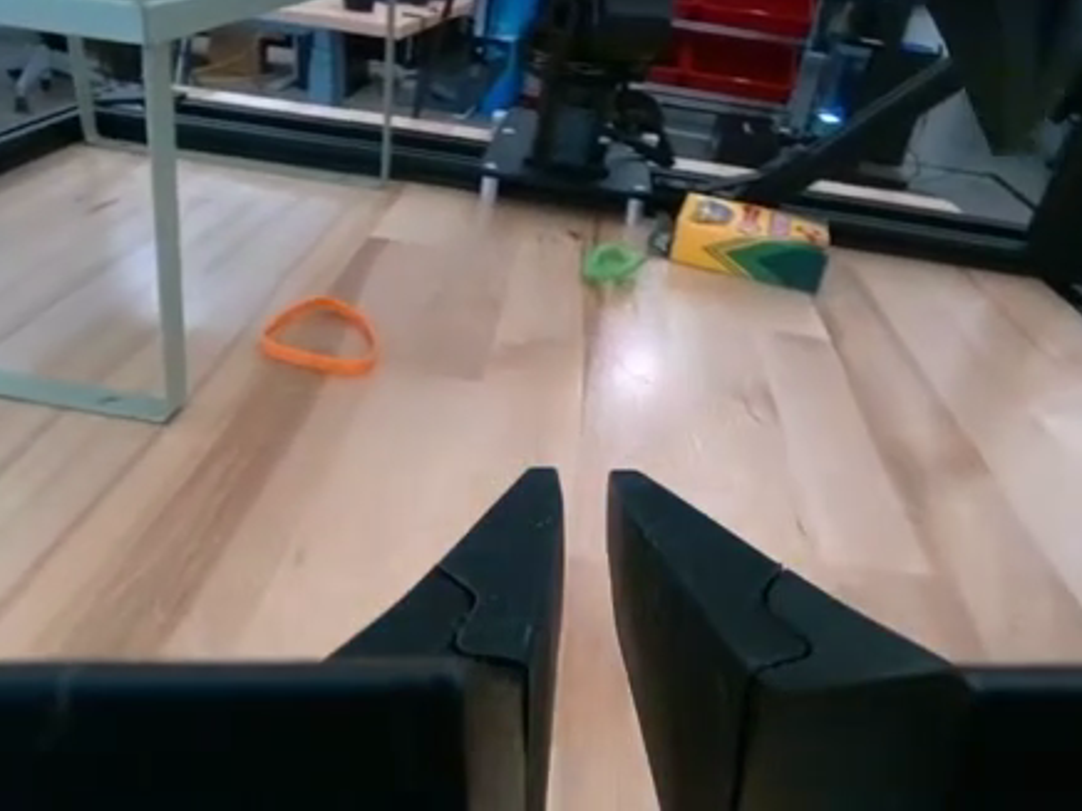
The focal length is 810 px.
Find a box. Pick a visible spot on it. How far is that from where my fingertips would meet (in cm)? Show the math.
Where the fingertips would meet: at (590, 512), depth ≈ 11.0 cm
Box: at (738, 239), depth ≈ 51.1 cm
Forward = object depth − fingertip depth = 51.1 − 11.0 = 40.1 cm
Right of the fingertips ≈ 13.2 cm
Down from the fingertips ≈ -10.3 cm
Total distance = √(forward² + right² + down²) = √(40.1² + 13.2² + (-10.3)²) = 43.5 cm
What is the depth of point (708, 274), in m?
0.513
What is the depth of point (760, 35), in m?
3.495
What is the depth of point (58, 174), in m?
0.532
